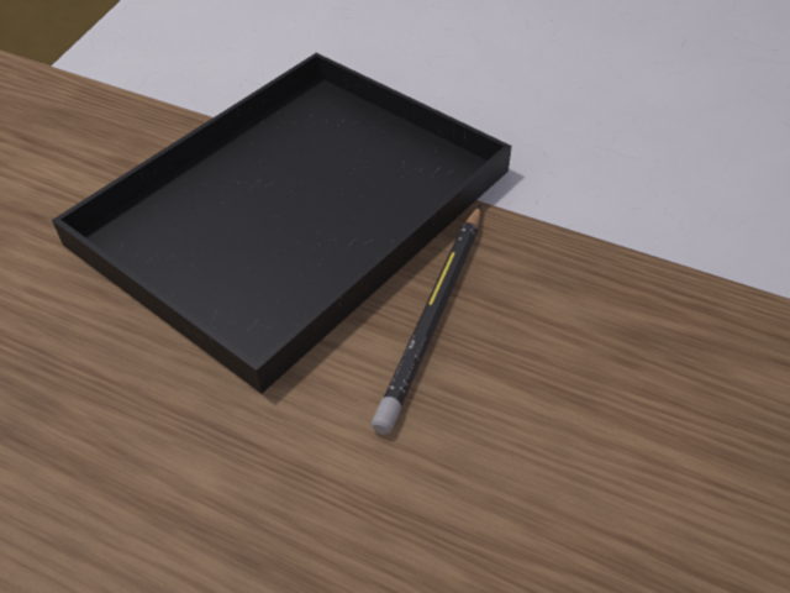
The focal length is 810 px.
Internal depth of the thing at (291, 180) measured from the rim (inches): 0.5 inches
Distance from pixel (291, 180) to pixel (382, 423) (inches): 5.4 inches
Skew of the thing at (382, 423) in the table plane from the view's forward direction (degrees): 21 deg
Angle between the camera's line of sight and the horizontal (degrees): 49 deg
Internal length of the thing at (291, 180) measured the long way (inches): 6.1 inches
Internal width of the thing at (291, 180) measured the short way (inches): 4.5 inches
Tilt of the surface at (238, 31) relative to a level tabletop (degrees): 0 deg
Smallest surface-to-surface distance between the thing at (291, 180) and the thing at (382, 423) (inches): 0.2 inches
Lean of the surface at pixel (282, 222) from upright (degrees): 90 deg
